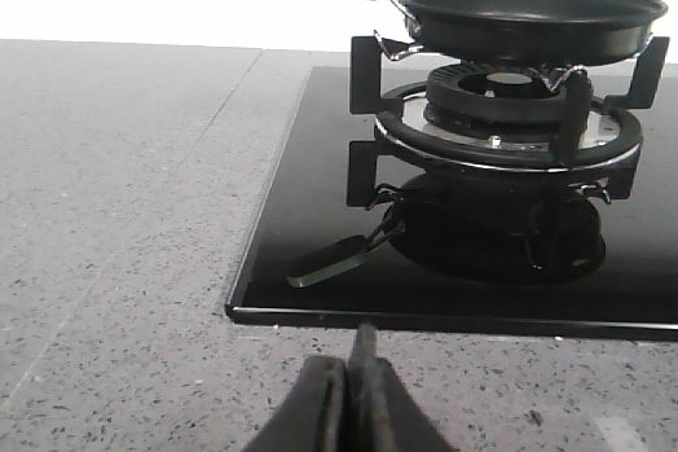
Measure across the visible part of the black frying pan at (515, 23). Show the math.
Actual size ≈ 13.1 cm
Opposite edges: (419, 20), (649, 28)
Size in the image = √((649 - 419)² + (28 - 20)²) = 230 px
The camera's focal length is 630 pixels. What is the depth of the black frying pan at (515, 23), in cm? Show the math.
Distance = focal length × actual size / size in the image = 630 × 13.1 / 230 = 35.9 cm
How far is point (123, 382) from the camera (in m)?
0.213
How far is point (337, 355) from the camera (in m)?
0.228
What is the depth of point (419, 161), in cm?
38.6
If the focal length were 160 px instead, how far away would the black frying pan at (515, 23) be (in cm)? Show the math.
Distance = focal length × actual size / size in the image = 160 × 13.1 / 230 = 9.1 cm
